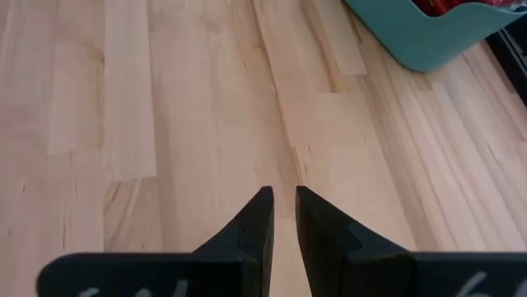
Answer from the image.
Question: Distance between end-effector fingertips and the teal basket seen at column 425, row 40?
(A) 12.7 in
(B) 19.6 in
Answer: (A) 12.7 in

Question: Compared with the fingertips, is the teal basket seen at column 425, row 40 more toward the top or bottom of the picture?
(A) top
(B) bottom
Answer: (A) top

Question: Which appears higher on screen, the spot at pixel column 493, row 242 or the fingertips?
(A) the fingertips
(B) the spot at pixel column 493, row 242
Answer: (A) the fingertips

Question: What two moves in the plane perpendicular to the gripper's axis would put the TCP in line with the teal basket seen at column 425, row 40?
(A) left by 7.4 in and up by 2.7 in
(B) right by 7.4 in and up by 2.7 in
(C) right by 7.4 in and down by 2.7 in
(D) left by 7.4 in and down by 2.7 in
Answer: (B) right by 7.4 in and up by 2.7 in

